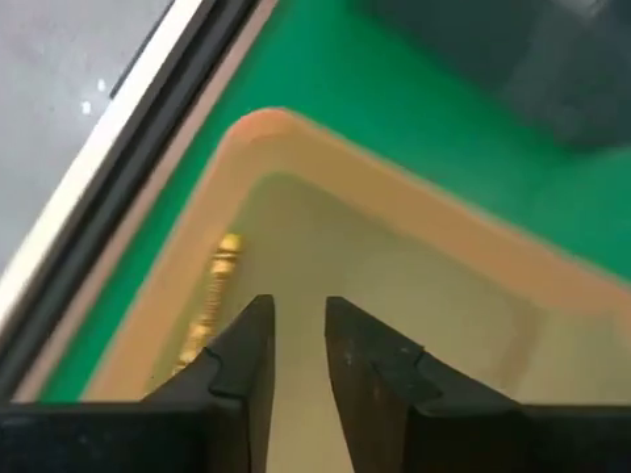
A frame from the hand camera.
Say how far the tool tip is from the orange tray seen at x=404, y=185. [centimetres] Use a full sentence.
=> The distance from the fingertips to the orange tray seen at x=404, y=185 is 9.2cm.
